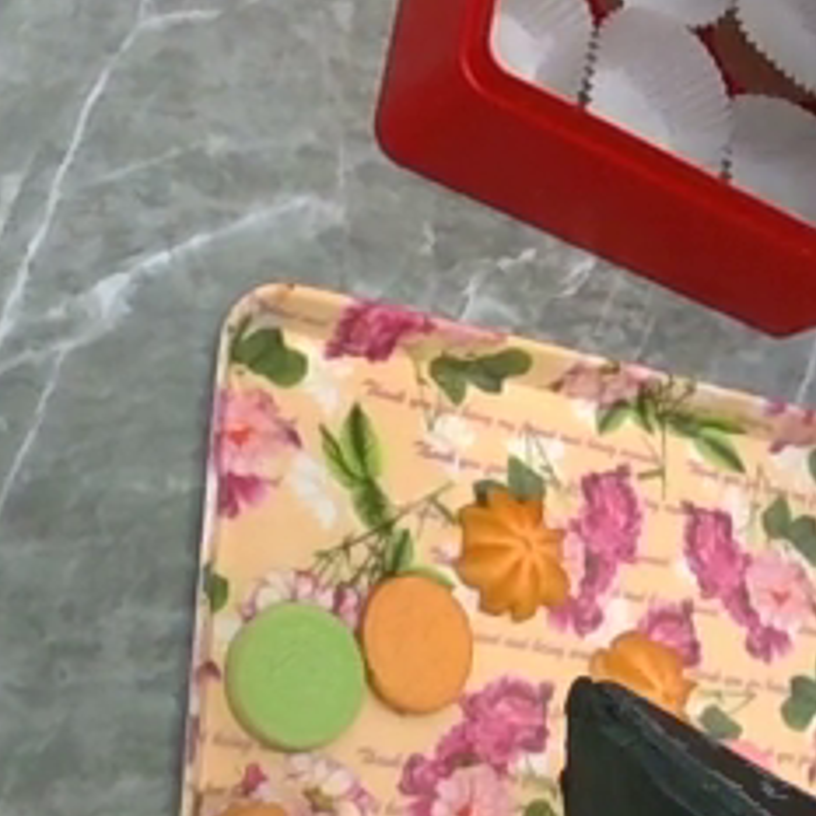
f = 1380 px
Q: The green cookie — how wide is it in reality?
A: 43 millimetres
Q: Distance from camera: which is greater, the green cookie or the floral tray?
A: the floral tray
